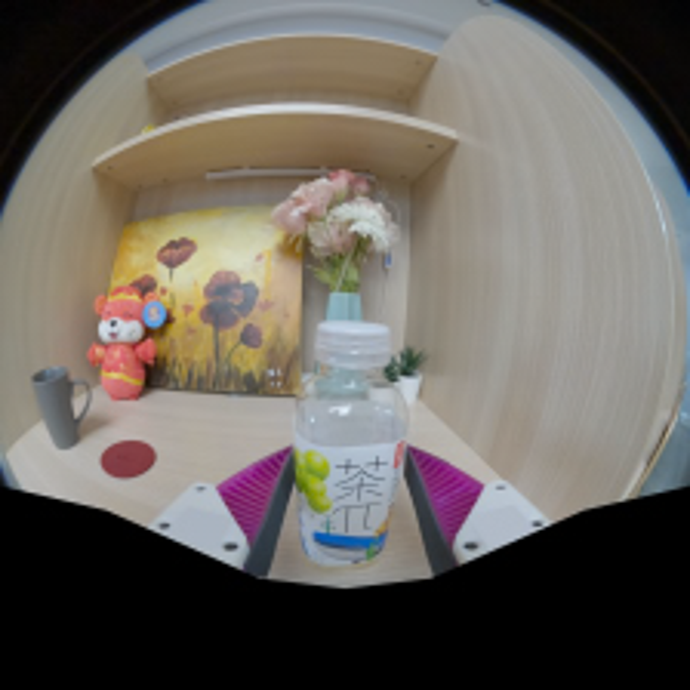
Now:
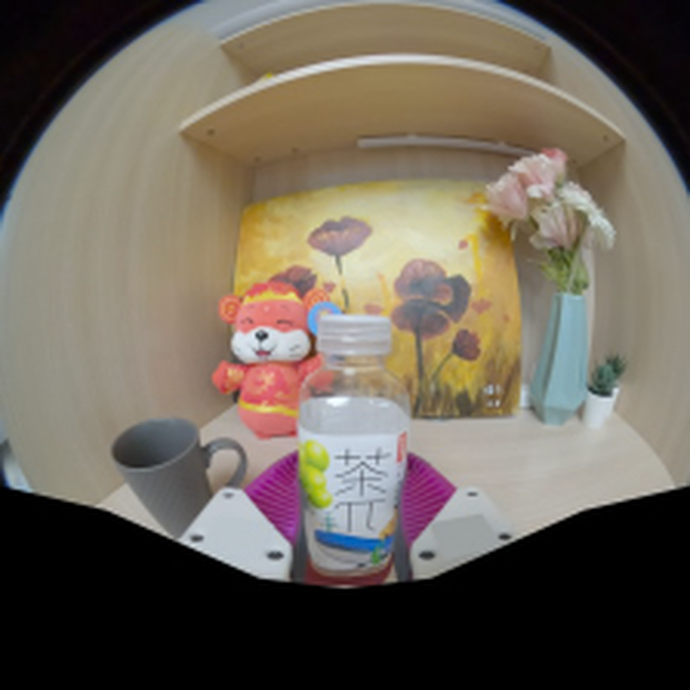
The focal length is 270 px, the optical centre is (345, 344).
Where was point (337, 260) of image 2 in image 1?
[170, 271]
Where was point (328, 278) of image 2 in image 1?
[163, 284]
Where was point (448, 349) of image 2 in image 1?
[237, 339]
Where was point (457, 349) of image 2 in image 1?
[244, 339]
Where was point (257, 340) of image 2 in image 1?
[110, 326]
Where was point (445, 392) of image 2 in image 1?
[235, 373]
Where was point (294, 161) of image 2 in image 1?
[164, 188]
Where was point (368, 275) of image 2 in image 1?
[188, 282]
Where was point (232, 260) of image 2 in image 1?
[110, 268]
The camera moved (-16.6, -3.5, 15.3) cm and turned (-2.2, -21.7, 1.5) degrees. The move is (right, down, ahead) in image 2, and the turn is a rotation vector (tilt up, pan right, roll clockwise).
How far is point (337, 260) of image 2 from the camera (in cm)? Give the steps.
Match in image 1: (170, 271)
Lens distortion: too large to triangulate
Depth ~ 42.6 cm
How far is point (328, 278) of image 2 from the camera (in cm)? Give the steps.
Match in image 1: (163, 284)
Lens distortion: too large to triangulate
Depth ~ 43.0 cm
